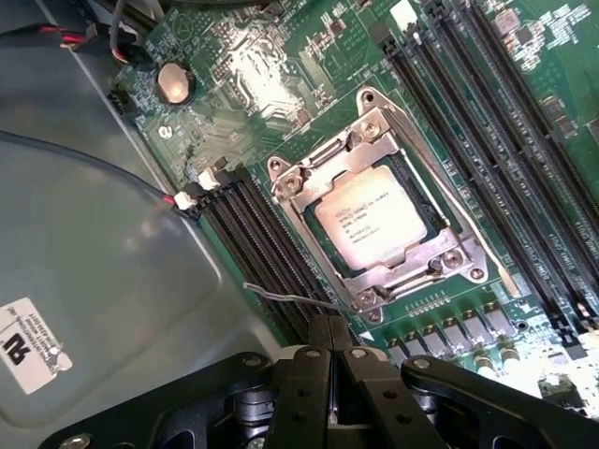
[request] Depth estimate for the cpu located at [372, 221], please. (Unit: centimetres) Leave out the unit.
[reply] 17.4
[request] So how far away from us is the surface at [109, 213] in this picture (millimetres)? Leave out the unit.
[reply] 179
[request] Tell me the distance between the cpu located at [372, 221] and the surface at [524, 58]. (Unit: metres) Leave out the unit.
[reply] 0.088
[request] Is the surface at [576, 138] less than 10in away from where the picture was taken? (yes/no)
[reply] Yes
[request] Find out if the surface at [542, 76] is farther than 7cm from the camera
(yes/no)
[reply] Yes
